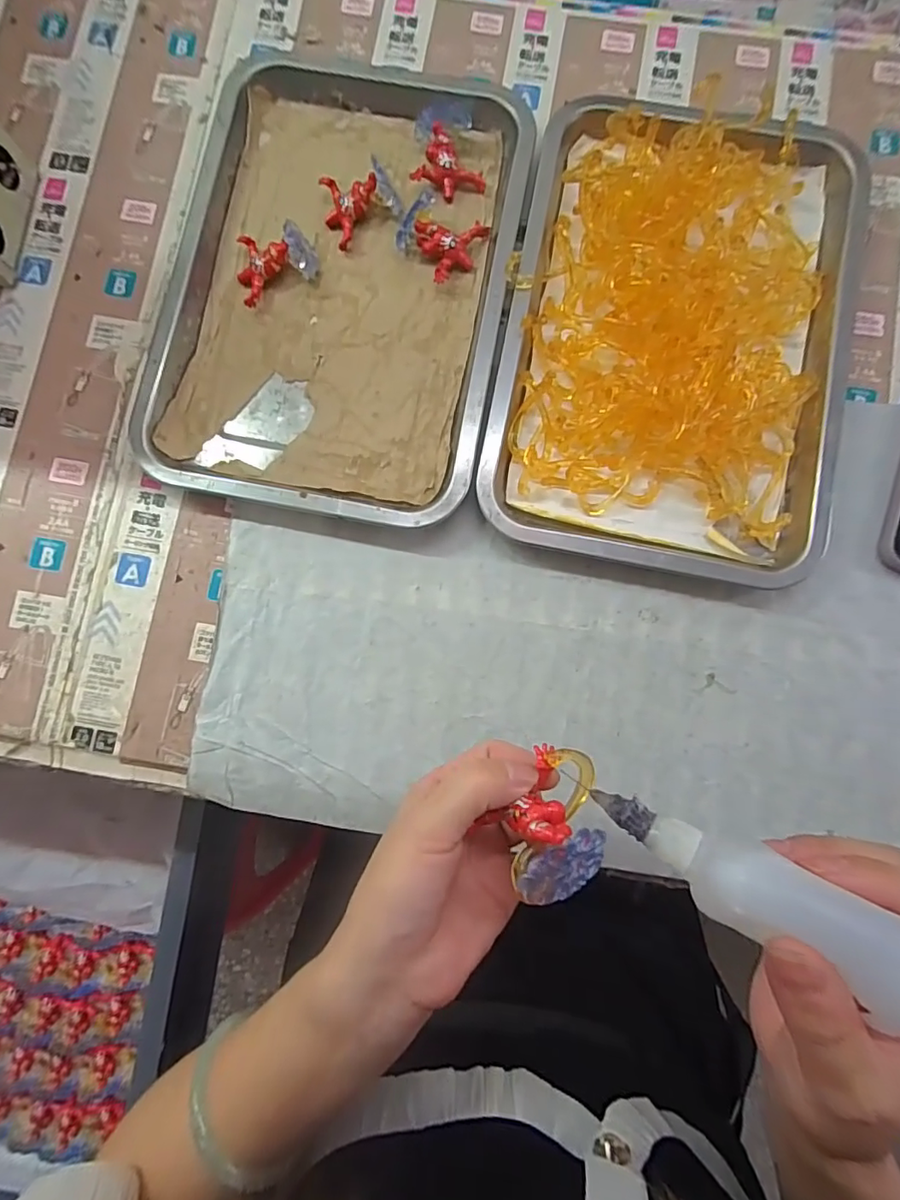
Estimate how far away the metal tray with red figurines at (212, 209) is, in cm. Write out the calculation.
Opposite edges: (373, 67), (291, 510)
Physical size ≈ 29.5 cm
Size in the image = √((373 - 291)² + (510 - 67)²) = 451 px
Focal length ≈ 530 px
Distance = focal length × physical size / size in the image = 530 × 29.5 / 451 = 34.7 cm
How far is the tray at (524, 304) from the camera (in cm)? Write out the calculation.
Opposite edges: (687, 109), (619, 563)
Physical size ≈ 28.9 cm
Size in the image = √((687 - 619)² + (563 - 109)²) = 459 px
Distance = focal length × physical size / size in the image = 530 × 28.9 / 459 = 33.4 cm
